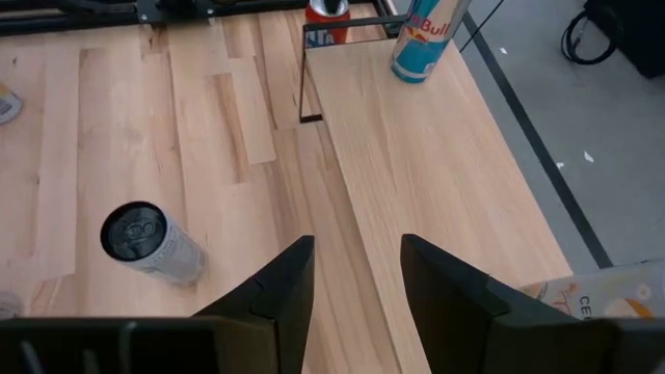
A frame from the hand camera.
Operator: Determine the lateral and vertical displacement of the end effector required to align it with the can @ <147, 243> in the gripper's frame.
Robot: Shift 6.7 inches left and 3.5 inches down.
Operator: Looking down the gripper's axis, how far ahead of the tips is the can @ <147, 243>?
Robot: That'd be 6.3 inches.
